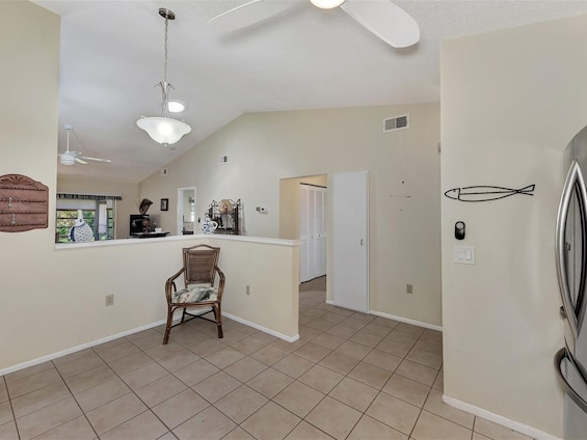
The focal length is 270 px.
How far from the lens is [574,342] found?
4.46 feet

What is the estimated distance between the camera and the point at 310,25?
6.89 feet

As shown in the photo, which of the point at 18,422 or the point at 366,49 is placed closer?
the point at 18,422

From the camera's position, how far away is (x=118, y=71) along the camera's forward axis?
135 inches

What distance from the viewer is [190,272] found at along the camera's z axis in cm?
328

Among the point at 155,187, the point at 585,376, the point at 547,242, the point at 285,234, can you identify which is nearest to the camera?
the point at 585,376

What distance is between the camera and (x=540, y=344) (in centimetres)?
163

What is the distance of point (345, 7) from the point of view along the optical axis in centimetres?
139

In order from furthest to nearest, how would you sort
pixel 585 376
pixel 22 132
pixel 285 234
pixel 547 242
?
1. pixel 285 234
2. pixel 22 132
3. pixel 547 242
4. pixel 585 376

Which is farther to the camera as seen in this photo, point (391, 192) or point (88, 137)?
point (88, 137)

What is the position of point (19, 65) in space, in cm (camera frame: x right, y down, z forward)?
(-229, -129, 226)

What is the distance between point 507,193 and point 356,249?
2243 mm

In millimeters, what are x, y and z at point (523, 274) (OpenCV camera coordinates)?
(1465, 348, 1693)

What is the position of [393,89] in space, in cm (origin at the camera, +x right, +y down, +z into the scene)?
(114, -149, 306)

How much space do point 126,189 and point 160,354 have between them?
710cm

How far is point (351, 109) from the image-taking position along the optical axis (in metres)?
3.86

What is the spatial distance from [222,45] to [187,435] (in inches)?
126

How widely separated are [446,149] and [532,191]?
0.58 m

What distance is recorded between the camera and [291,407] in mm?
1892

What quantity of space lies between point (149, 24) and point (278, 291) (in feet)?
9.51

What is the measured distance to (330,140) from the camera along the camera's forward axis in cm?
409

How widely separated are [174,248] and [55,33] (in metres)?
2.35

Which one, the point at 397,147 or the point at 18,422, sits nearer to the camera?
the point at 18,422
